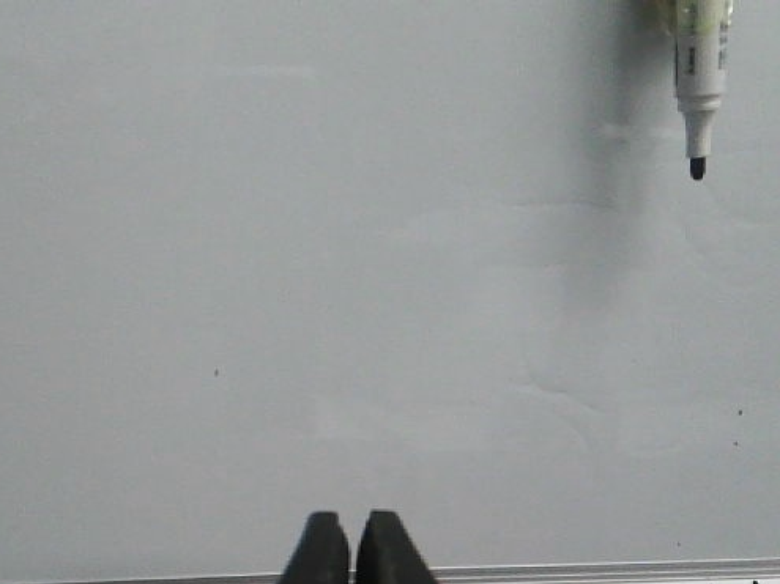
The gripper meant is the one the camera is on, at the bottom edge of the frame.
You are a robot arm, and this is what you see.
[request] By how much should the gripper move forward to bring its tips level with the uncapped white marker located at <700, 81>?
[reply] 15.7 centimetres
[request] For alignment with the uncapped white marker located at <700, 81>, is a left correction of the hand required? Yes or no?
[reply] no
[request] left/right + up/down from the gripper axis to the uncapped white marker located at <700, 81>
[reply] right: 11.0 centimetres, then up: 6.4 centimetres
